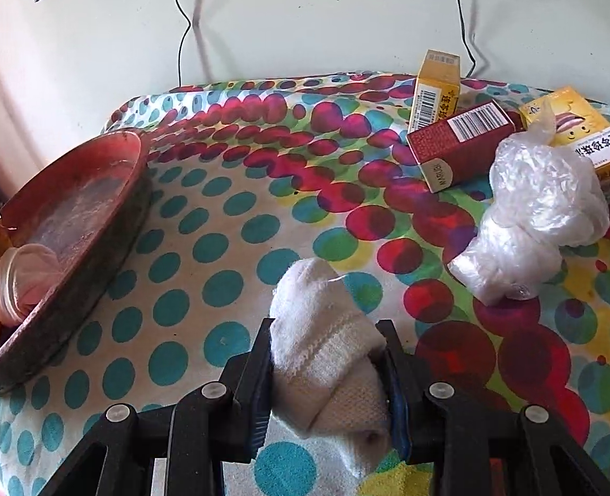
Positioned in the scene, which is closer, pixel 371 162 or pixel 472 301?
pixel 472 301

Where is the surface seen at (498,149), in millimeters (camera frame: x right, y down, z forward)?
(75, -39, 108)

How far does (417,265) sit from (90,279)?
192 mm

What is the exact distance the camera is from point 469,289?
5.12 inches

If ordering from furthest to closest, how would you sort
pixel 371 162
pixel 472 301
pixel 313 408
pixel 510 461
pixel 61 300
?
pixel 371 162 > pixel 61 300 > pixel 472 301 > pixel 313 408 > pixel 510 461

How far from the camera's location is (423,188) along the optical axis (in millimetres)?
190

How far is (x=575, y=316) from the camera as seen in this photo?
109 mm

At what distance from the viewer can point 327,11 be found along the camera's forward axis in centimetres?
31.2

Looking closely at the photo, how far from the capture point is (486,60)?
0.925ft

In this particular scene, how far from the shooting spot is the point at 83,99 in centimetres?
57.2

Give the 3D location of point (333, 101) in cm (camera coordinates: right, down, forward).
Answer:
(2.3, -12.7, 26.3)

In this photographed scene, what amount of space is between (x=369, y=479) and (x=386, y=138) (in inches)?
8.69

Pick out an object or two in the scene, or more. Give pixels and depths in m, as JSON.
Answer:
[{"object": "red box", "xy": [461, 145], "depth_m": 0.157}, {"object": "tray", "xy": [116, 226], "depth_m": 0.191}, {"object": "rolled white sock", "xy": [322, 342], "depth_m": 0.091}, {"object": "crumpled plastic bag", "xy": [534, 226], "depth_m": 0.098}]

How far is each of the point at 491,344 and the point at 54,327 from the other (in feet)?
0.769

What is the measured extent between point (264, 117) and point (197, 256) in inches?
6.86

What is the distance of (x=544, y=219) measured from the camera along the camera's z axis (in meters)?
0.094

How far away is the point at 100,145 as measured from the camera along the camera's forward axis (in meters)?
0.329

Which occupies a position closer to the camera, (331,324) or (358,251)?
(331,324)
